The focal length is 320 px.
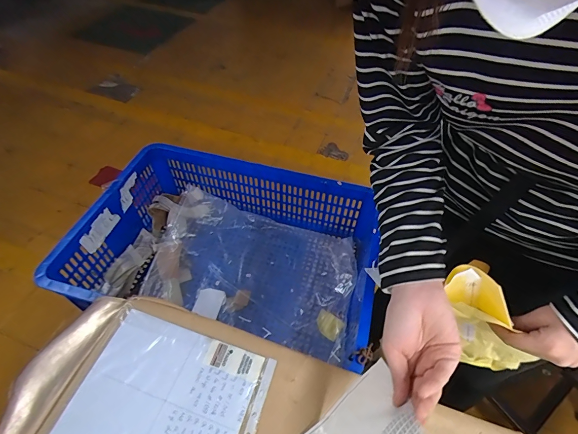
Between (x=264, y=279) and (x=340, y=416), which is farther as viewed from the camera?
(x=264, y=279)

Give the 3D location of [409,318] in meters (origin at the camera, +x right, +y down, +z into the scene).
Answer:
(0.127, 0.107, 0.339)

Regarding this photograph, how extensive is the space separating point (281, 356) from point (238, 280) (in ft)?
1.184

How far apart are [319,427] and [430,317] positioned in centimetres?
18.7

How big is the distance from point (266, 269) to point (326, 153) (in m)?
1.181

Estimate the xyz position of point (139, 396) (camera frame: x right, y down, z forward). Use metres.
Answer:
(-0.190, 0.226, 0.407)

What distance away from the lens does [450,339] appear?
32.5cm

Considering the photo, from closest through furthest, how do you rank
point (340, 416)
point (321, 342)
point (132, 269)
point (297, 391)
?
point (340, 416) < point (297, 391) < point (321, 342) < point (132, 269)

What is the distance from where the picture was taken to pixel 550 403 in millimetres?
955

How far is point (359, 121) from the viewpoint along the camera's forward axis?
76.46 inches

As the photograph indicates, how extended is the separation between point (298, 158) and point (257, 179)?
40.94 inches

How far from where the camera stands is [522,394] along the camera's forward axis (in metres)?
0.990

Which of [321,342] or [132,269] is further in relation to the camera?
[132,269]

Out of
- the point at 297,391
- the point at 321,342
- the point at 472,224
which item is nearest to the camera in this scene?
the point at 297,391

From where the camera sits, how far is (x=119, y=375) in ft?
1.375

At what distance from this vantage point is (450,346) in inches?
12.77

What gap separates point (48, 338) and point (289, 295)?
3.470 ft

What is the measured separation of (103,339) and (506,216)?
0.573 meters

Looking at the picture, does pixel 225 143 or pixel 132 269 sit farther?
pixel 225 143

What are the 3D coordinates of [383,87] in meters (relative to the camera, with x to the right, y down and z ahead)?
(0.106, -0.145, 0.361)

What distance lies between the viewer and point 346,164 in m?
1.775

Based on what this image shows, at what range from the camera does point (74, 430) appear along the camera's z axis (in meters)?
0.380

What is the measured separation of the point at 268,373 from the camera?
1.397ft
